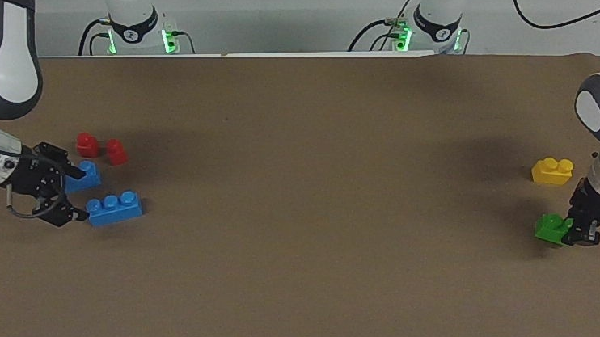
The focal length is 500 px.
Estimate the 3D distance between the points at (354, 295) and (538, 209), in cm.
42.2
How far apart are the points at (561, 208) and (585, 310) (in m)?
0.209
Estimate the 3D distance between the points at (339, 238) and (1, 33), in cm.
65.1
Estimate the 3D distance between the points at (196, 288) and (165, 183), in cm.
23.9
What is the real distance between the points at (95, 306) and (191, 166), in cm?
32.8
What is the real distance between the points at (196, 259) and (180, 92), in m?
0.426
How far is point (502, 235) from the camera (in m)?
0.966
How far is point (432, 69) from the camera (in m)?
1.225
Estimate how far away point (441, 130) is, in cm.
111.7
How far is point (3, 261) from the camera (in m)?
0.922
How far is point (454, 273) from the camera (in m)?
0.922
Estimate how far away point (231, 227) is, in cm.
96.9
